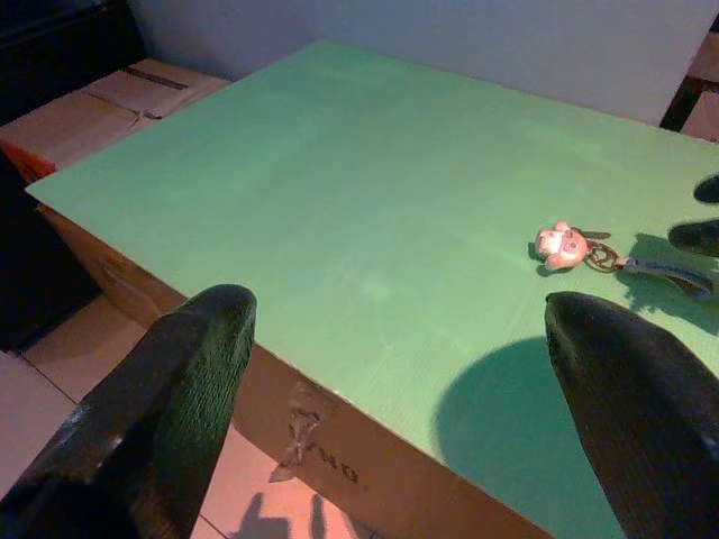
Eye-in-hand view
What's the depth of the point at (x=491, y=444) in this frame? 27.4 centimetres
what's the real distance the point at (x=551, y=197) to the point at (x=301, y=485) 60.4 centimetres
Range to the point at (x=551, y=197)? 42.5 centimetres
how much further back is the point at (x=301, y=485) compared to the point at (x=647, y=311) 41.8 centimetres
Between the point at (x=38, y=336) and the point at (x=369, y=217), which is at greater depth? The point at (x=38, y=336)
